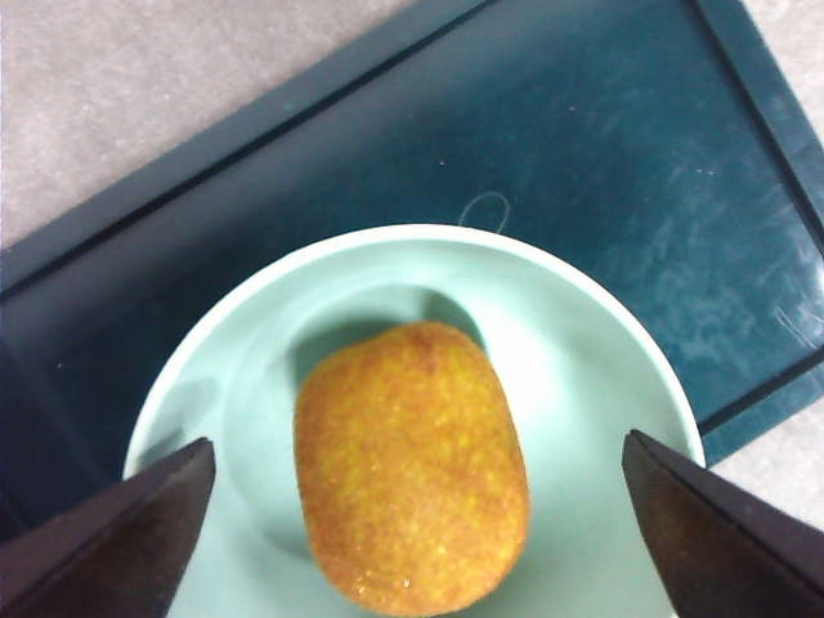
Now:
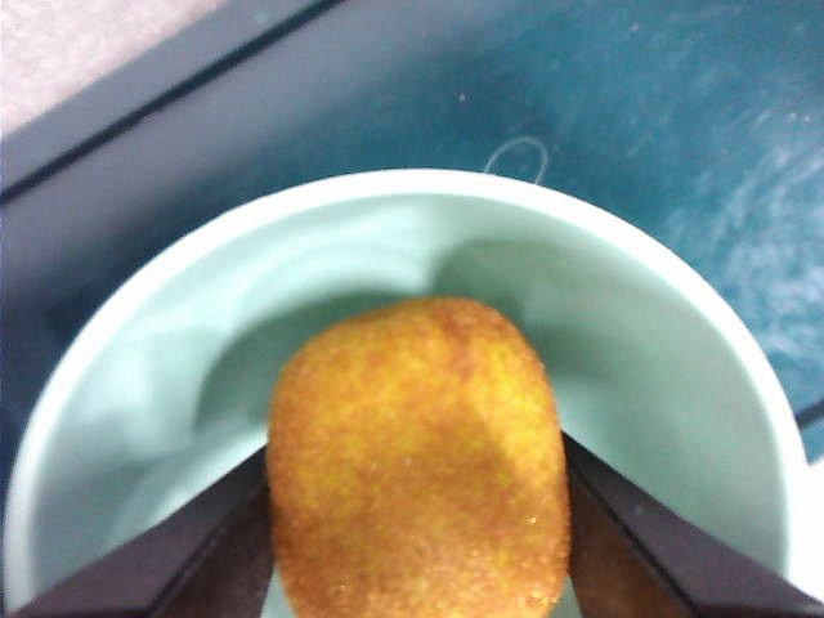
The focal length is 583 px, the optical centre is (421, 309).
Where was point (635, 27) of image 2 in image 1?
[572, 108]
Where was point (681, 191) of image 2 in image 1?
[615, 230]
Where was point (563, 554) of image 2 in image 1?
[519, 501]
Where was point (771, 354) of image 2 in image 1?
[696, 360]
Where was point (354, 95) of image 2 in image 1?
[358, 163]
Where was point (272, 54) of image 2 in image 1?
[294, 134]
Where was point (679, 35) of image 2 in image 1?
[606, 112]
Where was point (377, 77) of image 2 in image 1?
[376, 149]
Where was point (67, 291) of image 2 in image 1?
[131, 320]
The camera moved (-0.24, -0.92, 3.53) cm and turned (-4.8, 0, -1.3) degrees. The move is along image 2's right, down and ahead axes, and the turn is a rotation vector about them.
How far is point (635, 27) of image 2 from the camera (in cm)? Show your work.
In image 1: (572, 108)
Lens distortion: small
With the camera's turn undone = (572, 108) rotated by (4.8, 0, 1.3) degrees = (582, 55)
Disparity in x = 582 - 635 = -53 px
Pixels from centre = 582 - 421 = 161 px
Depth = (focal length * move right - pixels from centre * move ahead) / disparity = (583 * (-0.24) - 161 * 3.53) / (-53) = (-139.92 - 568.33) / (-53) = -708.25 / (-53) = 13.4 cm
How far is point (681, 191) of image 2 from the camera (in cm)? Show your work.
In image 1: (615, 230)
Lens distortion: small
With the camera's turn undone = (615, 230) rotated by (4.8, 0, 1.3) degrees = (620, 184)
Disparity in x = 620 - 681 = -61 px
Pixels from centre = 620 - 421 = 199 px
Depth = (focal length * move right - pixels from centre * move ahead) / disparity = (583 * (-0.24) - 199 * 3.53) / (-61) = (-139.92 - 702.47) / (-61) = -842.39 / (-61) = 13.8 cm
